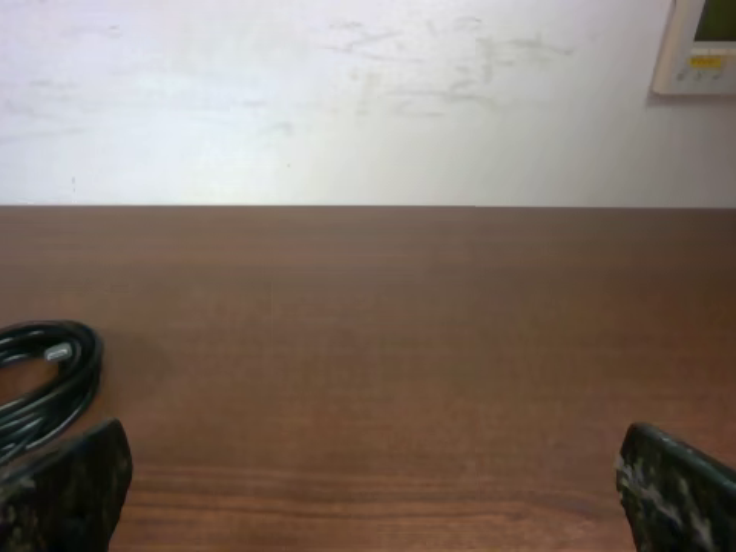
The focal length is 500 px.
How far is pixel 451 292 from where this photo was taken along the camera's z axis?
0.47 meters

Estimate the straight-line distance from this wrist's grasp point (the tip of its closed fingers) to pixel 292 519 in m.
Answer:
0.20

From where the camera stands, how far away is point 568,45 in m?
0.55

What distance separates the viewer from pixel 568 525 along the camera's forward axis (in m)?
0.27

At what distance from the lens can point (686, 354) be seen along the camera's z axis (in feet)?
1.28

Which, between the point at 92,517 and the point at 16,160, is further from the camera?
the point at 16,160

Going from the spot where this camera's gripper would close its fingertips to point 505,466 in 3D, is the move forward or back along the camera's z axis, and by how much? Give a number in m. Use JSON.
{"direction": "forward", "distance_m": 0.203}

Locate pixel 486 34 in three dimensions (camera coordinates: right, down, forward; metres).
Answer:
(0.132, -0.268, 0.546)

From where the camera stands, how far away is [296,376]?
36.7 centimetres

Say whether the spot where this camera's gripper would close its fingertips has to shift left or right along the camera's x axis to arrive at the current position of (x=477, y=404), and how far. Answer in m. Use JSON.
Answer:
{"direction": "right", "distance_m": 0.075}

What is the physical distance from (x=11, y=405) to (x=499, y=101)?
0.55m

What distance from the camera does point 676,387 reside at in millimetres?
357

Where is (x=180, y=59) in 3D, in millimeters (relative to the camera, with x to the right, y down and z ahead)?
(-210, -243, 554)

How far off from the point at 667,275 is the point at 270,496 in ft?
1.43

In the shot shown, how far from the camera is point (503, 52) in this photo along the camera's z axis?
0.56m

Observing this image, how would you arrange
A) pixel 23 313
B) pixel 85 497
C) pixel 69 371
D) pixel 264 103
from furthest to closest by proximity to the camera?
pixel 264 103 → pixel 23 313 → pixel 69 371 → pixel 85 497

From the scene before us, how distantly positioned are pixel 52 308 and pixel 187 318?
12.6 cm

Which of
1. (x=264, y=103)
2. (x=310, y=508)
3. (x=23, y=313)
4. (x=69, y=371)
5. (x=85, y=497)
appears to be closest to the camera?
(x=85, y=497)

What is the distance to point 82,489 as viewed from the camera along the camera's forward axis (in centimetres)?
8.0

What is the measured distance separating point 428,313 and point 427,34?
1.050ft

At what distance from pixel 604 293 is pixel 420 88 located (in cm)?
30.5

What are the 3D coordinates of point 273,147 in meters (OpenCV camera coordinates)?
(-0.114, -0.156, 0.604)

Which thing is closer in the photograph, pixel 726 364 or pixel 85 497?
pixel 85 497

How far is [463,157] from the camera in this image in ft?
2.01

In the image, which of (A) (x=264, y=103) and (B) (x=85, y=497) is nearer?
(B) (x=85, y=497)

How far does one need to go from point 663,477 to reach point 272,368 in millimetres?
319

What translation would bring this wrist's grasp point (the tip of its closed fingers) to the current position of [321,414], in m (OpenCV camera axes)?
(-0.032, 0.058, 0.239)
